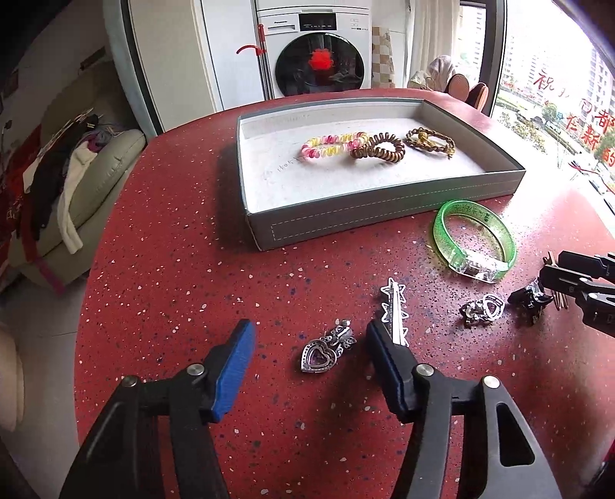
(1) Measure the straight-line distance from the heart pendant at (321, 355) to the spot at (353, 428).
Solution: about 1.7 inches
(2) depth check: the table at (173, 238) vs the heart pendant at (321, 355), which is farther
Solution: the table
(3) Depth ordering question: the spot at (500, 151) in front of the spot at (491, 372) relative to the camera?
Solution: no
(4) Looking at this photo, what's the depth of the spot at (353, 428)?
Solution: about 3.8 inches
(5) Looking at this photo, what's the depth of the spot at (490, 332)?
Solution: about 4.5 inches
